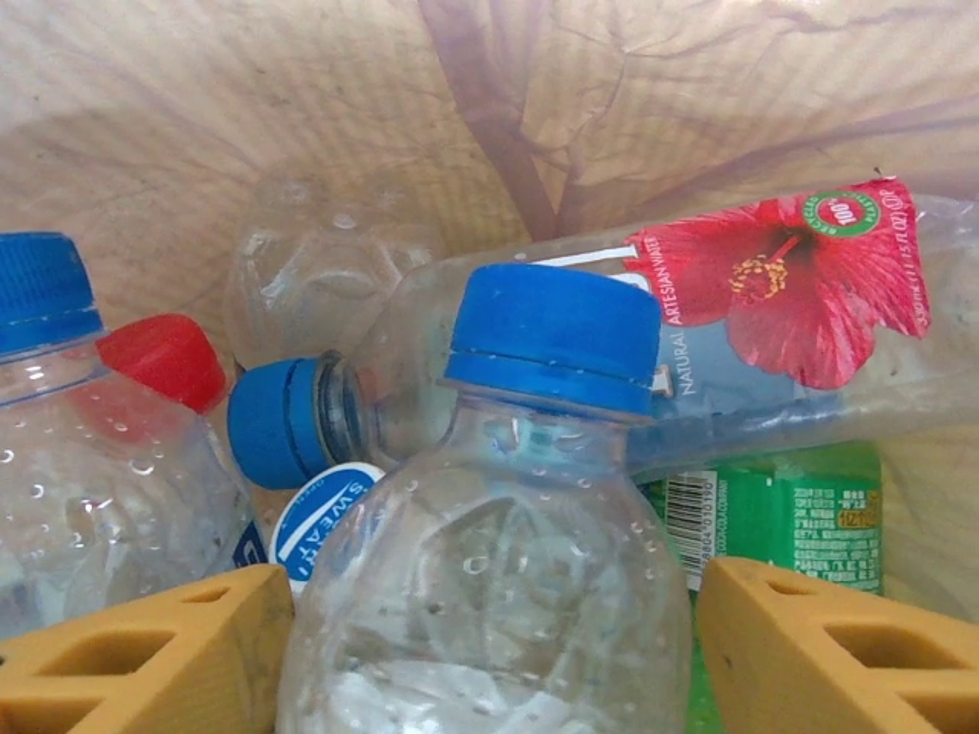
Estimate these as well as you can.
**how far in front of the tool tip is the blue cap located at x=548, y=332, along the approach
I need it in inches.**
0.2

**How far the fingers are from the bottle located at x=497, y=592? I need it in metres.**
0.024

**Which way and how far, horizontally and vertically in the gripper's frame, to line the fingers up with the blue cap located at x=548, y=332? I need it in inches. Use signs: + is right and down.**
(0.3, -1.6)

